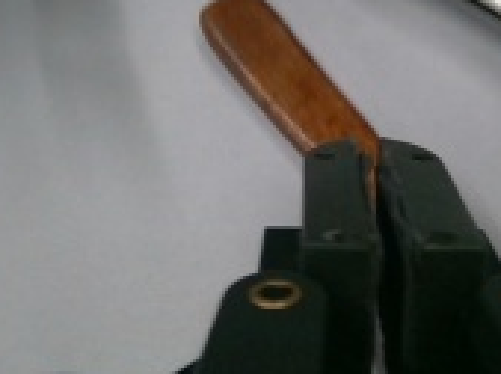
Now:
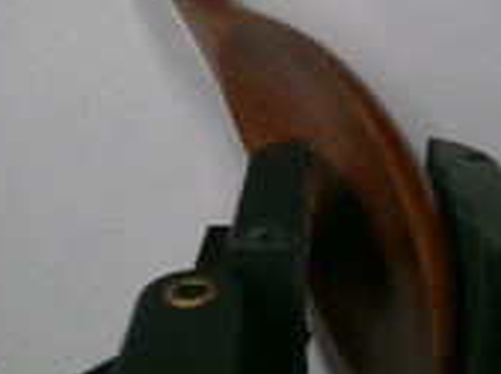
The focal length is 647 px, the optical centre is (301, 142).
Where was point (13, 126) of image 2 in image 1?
out of view
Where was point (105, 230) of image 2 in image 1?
out of view
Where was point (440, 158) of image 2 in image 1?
on the gripper
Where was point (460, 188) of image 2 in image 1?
on the gripper
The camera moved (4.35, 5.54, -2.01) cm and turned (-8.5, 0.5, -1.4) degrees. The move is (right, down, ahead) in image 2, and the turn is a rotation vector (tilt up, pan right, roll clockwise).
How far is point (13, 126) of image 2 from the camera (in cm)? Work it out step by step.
In image 1: out of view, so can't triangulate
Depth by eye ~ 12.8 cm
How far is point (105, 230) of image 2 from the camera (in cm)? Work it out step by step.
In image 1: out of view, so can't triangulate
Depth by eye ~ 11.8 cm
